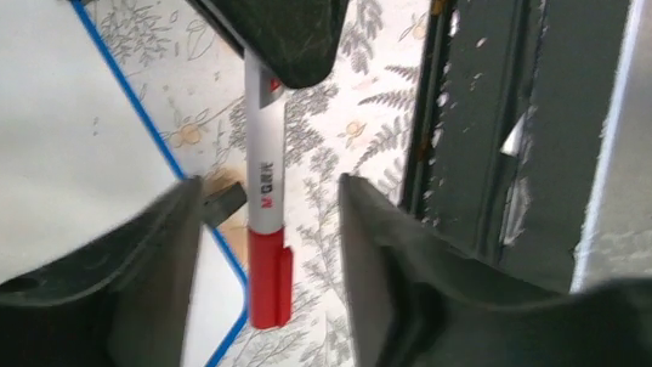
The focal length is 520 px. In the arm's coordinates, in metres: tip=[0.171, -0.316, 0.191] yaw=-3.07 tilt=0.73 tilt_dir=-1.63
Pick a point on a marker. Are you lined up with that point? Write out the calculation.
Marker: at (271, 261)
Spot straight below the gripper: (275, 188)
Offset right in the picture ≈ -0.002 m
Offset up in the picture ≈ -0.021 m
Picture right, in the arm's axes = (cos(yaw), sin(yaw)) = (cos(-3.07), sin(-3.07)) = (-0.997, -0.072)
Picture up, in the arm's axes = (-sin(yaw), cos(yaw)) = (0.072, -0.997)
Move = offset right · picture right + offset up · picture up = -0.002 · (-0.997, -0.072) + (-0.021) · (0.072, -0.997) = (0.000, 0.021) m
Target = tip + move = (0.171, -0.316) + (0.000, 0.021) = (0.171, -0.295) m
Length of the move = √(0.000² + 0.021²) = 0.021 m
Lined up (within 0.02 m)? 0.021 ≥ 0.02, so no
